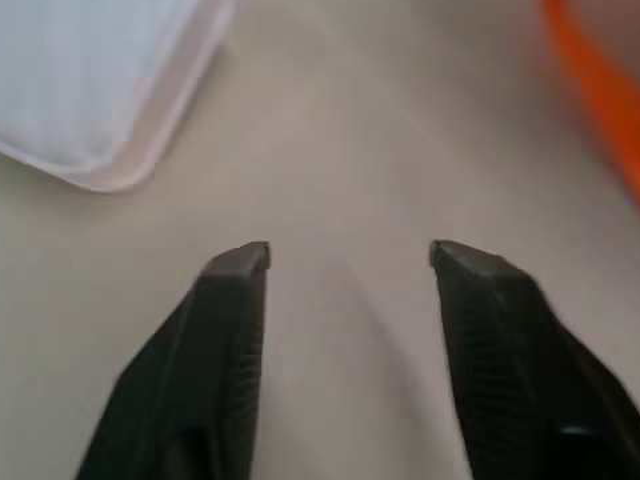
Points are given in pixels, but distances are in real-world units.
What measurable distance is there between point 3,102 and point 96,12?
0.034 meters

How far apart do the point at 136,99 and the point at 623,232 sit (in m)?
0.132

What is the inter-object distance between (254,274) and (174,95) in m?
0.090

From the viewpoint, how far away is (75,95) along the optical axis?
0.133 m

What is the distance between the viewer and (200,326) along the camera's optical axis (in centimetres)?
6.7

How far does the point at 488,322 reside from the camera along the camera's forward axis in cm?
7.1

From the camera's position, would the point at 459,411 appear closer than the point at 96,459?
No

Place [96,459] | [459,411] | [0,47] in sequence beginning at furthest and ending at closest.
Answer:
1. [0,47]
2. [459,411]
3. [96,459]

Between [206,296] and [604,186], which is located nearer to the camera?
[206,296]

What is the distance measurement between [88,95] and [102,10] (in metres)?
0.026

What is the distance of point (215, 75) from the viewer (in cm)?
16.5

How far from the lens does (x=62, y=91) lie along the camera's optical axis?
0.133 metres

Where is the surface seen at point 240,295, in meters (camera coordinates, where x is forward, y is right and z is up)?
(0.071, -0.011, -0.007)

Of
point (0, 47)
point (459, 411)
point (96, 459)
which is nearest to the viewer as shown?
point (96, 459)

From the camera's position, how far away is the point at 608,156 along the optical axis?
145mm

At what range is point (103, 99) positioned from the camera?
133mm

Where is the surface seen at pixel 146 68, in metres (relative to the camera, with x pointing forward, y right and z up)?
(0.137, -0.046, 0.045)

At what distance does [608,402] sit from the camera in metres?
0.061

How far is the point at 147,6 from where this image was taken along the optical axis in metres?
0.140

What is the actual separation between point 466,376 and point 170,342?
0.044 m

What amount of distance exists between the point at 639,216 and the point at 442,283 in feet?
0.260

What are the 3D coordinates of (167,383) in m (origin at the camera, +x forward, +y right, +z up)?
(0.062, -0.018, -0.017)
